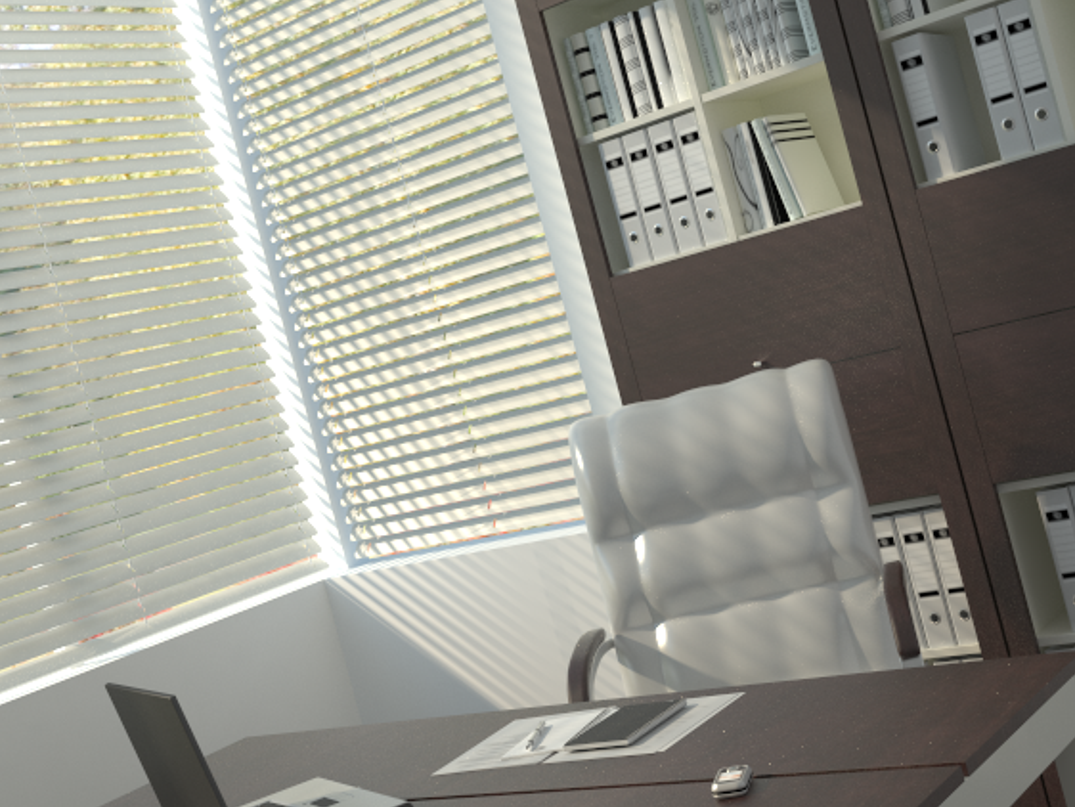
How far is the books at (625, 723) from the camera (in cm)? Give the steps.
Edge pixels: (565, 750), (686, 698)
Physical size ≈ 21.2 cm
Apparent size = sqrt((686 - 565)^2 + (750 - 698)^2) = 132 px
Focal length ≈ 1700 px
Distance = focal length * physical size / apparent size = 1700 * 21.2 / 132 = 273.0 cm
